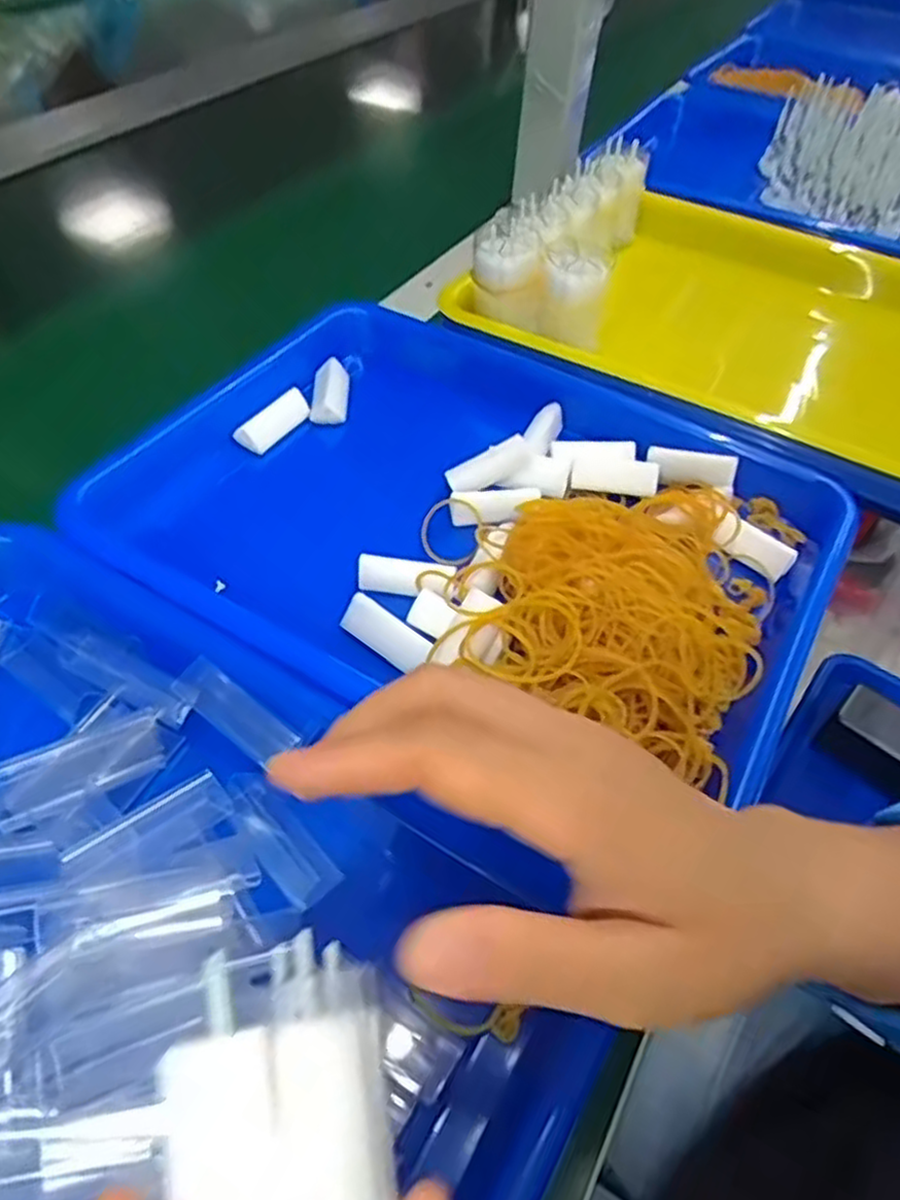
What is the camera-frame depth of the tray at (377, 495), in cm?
38.3
